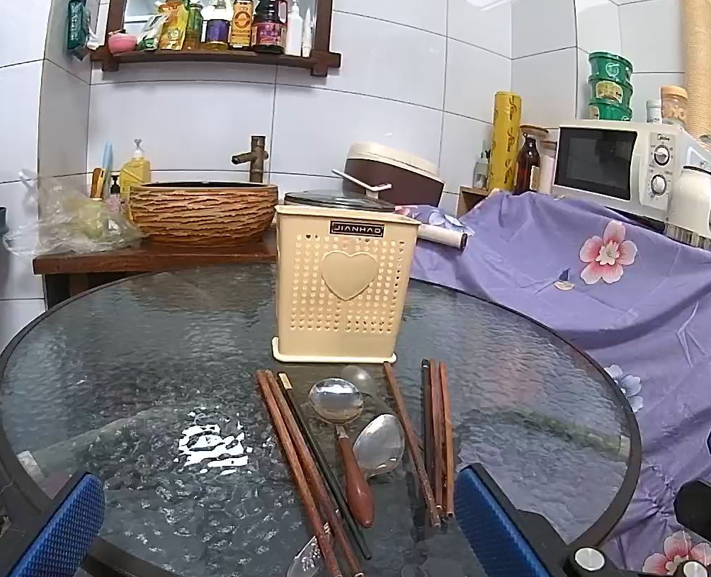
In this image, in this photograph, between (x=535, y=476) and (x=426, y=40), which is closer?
(x=535, y=476)

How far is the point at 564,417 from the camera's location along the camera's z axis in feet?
1.323

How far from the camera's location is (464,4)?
1.372 m

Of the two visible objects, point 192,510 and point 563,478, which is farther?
point 563,478

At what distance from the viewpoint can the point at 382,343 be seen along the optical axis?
464mm

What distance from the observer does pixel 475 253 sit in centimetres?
101.9

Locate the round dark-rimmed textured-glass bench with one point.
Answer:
(112, 364)

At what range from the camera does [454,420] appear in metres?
0.375

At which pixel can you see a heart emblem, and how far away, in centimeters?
(342,283), 43.2 centimeters

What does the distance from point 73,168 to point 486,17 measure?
1550mm

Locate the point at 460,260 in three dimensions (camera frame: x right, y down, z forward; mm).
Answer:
(250, -69, 1010)

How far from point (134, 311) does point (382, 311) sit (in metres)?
0.342

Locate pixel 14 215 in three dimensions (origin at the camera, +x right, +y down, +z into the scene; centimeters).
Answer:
(-77.9, -20.3, 77.8)

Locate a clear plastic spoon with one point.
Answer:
(306, 566)

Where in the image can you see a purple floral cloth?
(657, 308)

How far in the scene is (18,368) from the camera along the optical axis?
34.2cm

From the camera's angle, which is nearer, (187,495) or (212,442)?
(187,495)

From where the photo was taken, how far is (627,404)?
0.442 m

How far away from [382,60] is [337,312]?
122.9 cm

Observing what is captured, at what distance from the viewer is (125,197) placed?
108.4 cm

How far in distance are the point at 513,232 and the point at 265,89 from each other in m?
0.866

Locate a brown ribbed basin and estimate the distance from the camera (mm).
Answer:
(204, 212), 918 mm

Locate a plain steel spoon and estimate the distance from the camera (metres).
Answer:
[381,446], 0.296 metres
